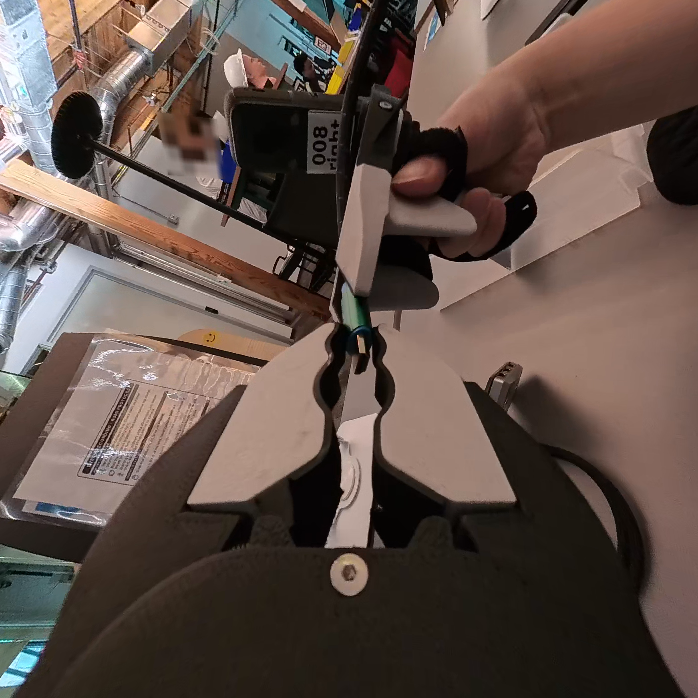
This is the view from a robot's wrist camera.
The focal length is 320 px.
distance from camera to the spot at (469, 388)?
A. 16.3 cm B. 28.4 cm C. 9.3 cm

C.

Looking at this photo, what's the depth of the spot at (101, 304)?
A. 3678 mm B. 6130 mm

A.

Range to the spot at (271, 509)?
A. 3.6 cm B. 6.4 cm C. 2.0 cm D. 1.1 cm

B.

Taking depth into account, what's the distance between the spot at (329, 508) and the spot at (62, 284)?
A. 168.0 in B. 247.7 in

A.

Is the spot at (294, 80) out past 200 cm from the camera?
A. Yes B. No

A.

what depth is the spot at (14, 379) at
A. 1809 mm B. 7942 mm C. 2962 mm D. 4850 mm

C.

